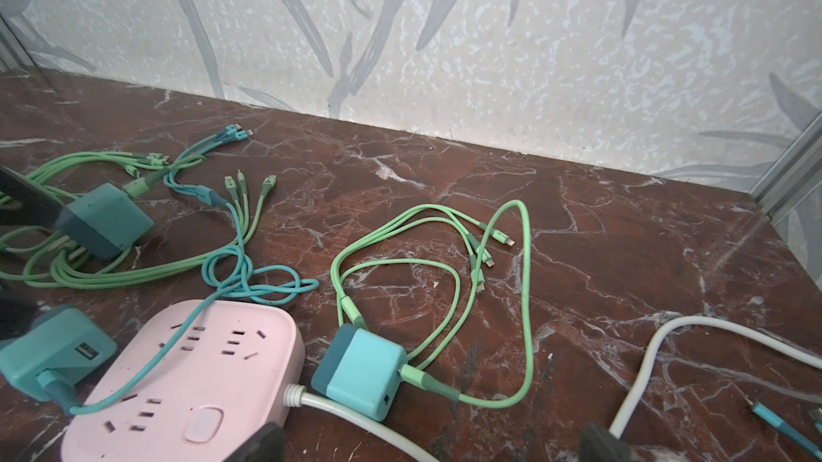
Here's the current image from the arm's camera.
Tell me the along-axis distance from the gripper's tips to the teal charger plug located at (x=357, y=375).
7.4 cm
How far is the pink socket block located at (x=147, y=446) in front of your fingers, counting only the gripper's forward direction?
3.8 cm
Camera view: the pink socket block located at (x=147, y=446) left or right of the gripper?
Left
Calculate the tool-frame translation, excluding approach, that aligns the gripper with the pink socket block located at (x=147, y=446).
13.6 cm left, then 5.9 cm down
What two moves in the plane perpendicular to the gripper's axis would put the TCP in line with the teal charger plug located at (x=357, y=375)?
3.9 cm left, then 5.3 cm down
